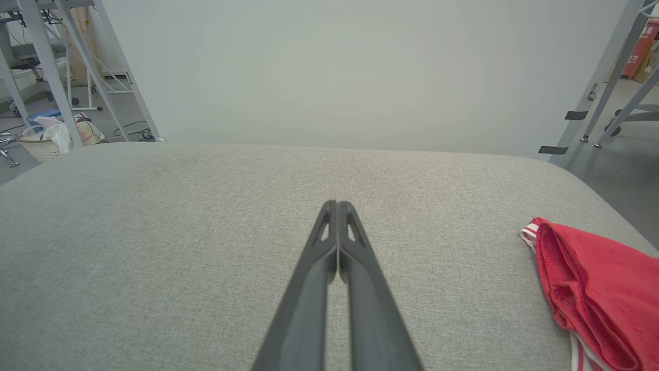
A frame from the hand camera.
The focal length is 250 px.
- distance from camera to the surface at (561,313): 0.21 m.
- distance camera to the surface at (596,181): 1.05 m.
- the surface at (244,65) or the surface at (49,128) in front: The surface at (244,65).
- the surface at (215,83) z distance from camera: 0.70 m.
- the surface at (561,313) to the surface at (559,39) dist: 0.57 m.
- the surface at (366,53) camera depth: 0.58 m.
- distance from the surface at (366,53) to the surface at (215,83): 0.42 m.
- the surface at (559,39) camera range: 0.50 m.
